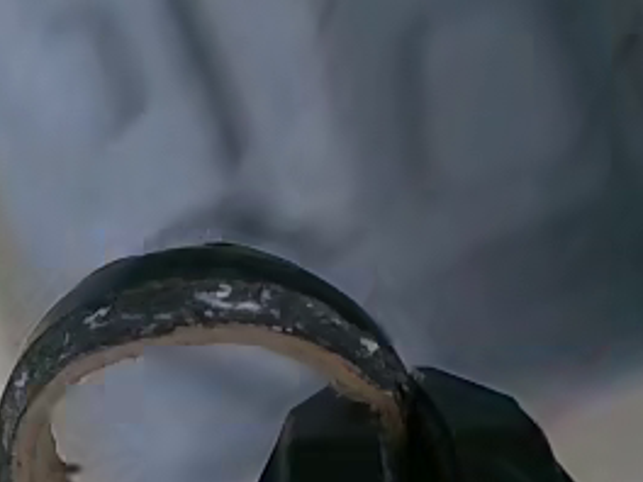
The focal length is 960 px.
point [71, 98] further than 30 cm from cam
[1] Yes
[2] No
2
So how far away from us is point [412, 198] in this picture?
[1] 16.3 cm
[2] 2.7 cm
[3] 4.9 cm
[4] 8.9 cm
1
What's the range from the camera to point [312, 69]?
[1] 30.3 cm
[2] 4.7 cm
[3] 8.7 cm
[4] 16.3 cm
4
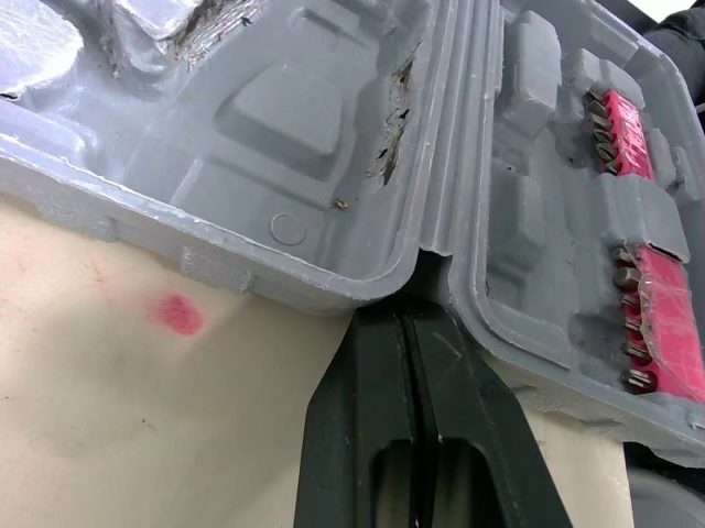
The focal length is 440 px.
point [97, 51] further than 4.1 cm from cam
[1] Yes
[2] No
1
So how far away from us is point [542, 329] in this picture?
[1] 4.7 cm
[2] 9.2 cm
2
What's the range from the camera to point [112, 263]?
[1] 8.9 cm
[2] 5.9 cm
1
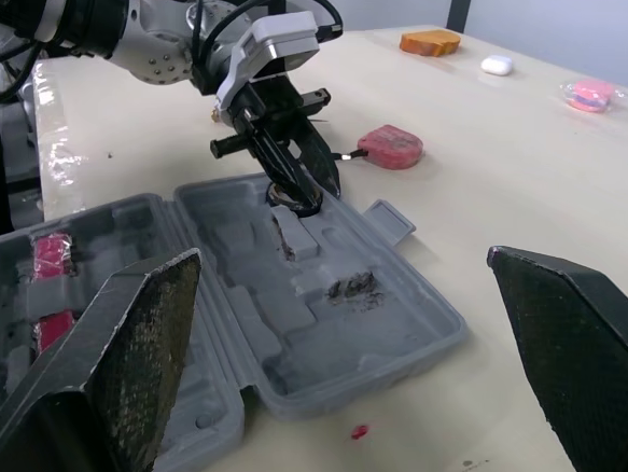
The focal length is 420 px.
point [169, 211] further than 40 cm from cam
[1] No
[2] Yes
1
So how far away from us is point [354, 396] in this picture?
[1] 21.0 cm
[2] 13.3 cm
1
What's the range from the camera to point [590, 306]?
[1] 12.4 cm
[2] 3.7 cm
[3] 6.8 cm
3
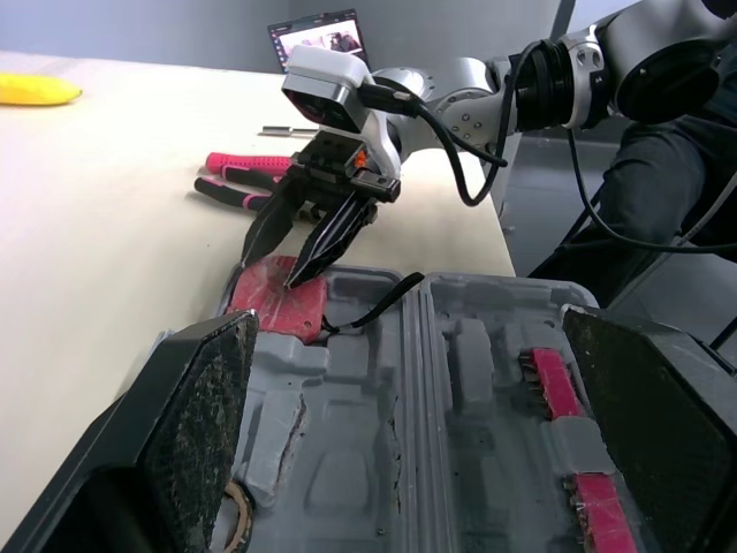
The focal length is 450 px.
point [635, 80] further than 20 cm from cam
[1] No
[2] Yes
2
So how far away from us is point [352, 267] in this picture?
[1] 31.1 cm
[2] 53.3 cm
[3] 18.2 cm
[4] 10.6 cm
1
What's the range from the camera to point [621, 370]?
[1] 4.5 cm
[2] 8.2 cm
[3] 1.4 cm
[4] 2.5 cm
2
